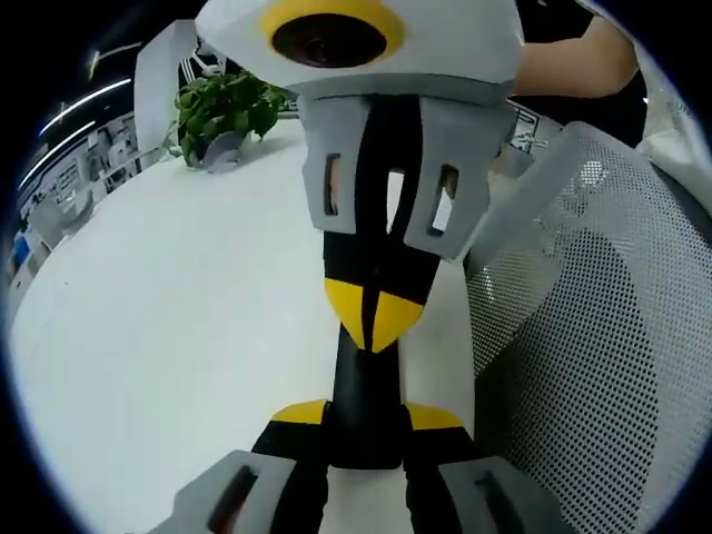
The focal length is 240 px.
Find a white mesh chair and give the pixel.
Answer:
(601, 334)

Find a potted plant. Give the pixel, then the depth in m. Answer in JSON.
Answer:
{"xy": [223, 111], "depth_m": 0.364}

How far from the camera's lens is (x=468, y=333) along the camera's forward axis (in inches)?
6.71

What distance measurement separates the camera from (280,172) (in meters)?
0.381

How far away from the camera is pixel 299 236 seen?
23.8 centimetres

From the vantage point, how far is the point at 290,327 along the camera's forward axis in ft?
0.523

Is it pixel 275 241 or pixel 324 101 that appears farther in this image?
pixel 275 241

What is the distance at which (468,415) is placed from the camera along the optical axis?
0.123m

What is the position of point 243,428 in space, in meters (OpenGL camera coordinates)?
(-0.073, -0.083, -0.104)

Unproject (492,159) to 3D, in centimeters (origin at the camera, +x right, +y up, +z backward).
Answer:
(4.3, 4.4, -6.5)

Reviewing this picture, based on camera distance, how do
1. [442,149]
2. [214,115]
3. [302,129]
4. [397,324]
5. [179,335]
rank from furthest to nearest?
[302,129] > [214,115] > [179,335] > [397,324] > [442,149]

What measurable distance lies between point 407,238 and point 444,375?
0.329ft

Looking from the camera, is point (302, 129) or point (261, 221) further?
point (302, 129)

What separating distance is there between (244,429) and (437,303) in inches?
6.71

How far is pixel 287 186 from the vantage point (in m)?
0.334

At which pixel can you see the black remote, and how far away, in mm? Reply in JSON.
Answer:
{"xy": [365, 389], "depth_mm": 112}

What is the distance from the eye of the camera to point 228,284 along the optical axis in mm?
181

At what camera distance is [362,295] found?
0.114 metres

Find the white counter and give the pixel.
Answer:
(167,334)

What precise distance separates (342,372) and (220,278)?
0.145m

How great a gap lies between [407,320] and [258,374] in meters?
0.099
